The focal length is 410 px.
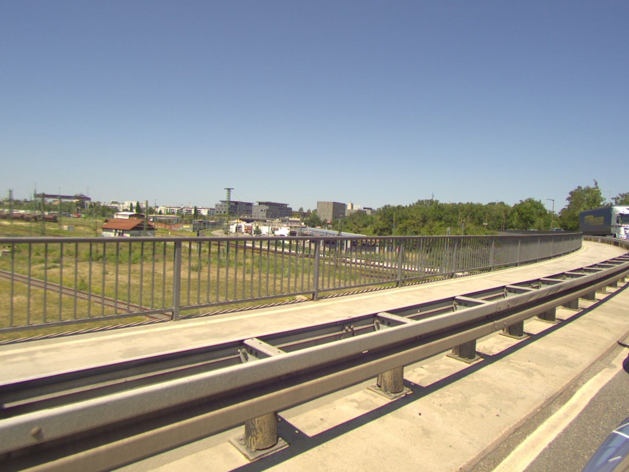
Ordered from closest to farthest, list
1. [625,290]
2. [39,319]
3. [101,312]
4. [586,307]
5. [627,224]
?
[586,307], [625,290], [39,319], [101,312], [627,224]

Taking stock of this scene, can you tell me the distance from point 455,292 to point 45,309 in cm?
3998

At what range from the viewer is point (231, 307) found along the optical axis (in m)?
40.8

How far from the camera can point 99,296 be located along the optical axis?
45.5 m

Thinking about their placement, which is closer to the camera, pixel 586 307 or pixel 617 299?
pixel 586 307

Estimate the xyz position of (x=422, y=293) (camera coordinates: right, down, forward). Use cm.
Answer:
(194, 100, 743)

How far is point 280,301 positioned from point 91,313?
62.0 ft

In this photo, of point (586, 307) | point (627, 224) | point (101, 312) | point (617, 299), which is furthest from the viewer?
point (627, 224)

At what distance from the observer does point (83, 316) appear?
3495cm

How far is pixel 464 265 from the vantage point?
1018 cm

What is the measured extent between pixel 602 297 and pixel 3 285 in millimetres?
57849

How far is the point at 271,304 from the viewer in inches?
1726

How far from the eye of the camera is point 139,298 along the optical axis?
4399cm

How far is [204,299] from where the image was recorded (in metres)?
43.8

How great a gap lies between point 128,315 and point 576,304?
37.3 metres

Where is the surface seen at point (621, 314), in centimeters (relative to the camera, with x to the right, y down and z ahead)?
(508, 124, 695)

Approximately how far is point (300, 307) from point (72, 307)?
872 inches

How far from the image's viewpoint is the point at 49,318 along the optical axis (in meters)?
33.7

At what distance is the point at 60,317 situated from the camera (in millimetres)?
34241

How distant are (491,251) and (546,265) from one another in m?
3.63

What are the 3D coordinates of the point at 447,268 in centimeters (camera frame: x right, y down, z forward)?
(307, 72, 957)

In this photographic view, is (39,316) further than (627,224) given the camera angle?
No
